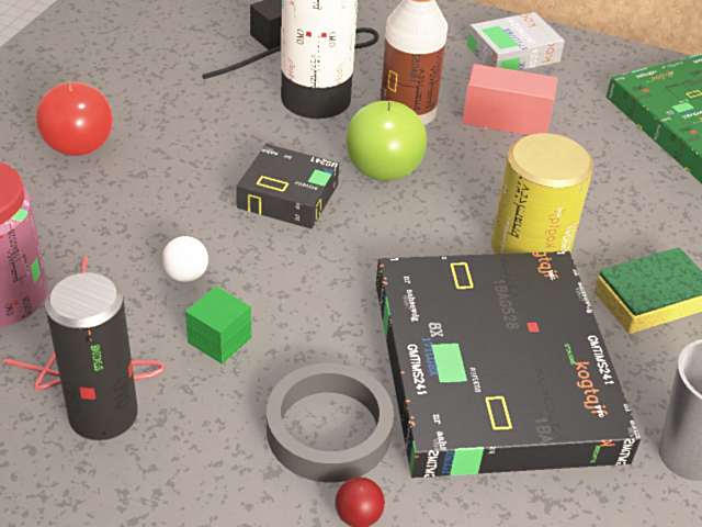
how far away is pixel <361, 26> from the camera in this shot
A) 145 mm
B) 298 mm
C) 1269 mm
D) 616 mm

C) 1269 mm

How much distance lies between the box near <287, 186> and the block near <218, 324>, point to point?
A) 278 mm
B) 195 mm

B) 195 mm

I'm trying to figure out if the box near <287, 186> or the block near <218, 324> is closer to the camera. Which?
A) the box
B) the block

B) the block

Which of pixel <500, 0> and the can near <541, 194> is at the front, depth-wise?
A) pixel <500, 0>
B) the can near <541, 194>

B) the can near <541, 194>

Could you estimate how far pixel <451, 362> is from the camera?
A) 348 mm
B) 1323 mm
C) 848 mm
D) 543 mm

C) 848 mm

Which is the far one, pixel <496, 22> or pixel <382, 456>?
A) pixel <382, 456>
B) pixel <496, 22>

B) pixel <496, 22>

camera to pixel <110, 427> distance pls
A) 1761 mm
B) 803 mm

B) 803 mm

